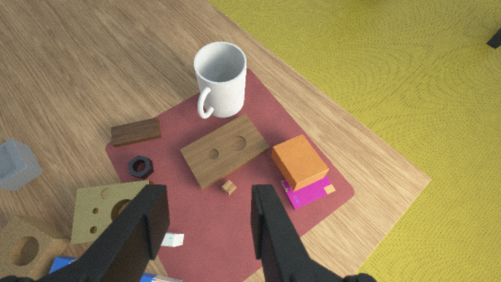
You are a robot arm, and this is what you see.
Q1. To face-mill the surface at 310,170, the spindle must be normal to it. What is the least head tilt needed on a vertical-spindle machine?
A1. 11 degrees.

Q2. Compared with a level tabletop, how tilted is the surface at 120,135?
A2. 0 degrees.

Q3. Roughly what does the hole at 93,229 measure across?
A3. 12 millimeters.

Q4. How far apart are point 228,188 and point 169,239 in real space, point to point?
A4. 127 millimeters.

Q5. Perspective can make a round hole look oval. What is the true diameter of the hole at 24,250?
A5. 43 millimeters.

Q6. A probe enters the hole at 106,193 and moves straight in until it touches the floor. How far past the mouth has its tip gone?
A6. 4 millimeters.

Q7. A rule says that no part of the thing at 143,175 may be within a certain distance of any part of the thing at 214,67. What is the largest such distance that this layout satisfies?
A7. 124 millimeters.

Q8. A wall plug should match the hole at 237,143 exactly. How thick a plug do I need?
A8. 32 millimeters.

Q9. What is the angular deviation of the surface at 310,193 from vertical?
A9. 90 degrees.

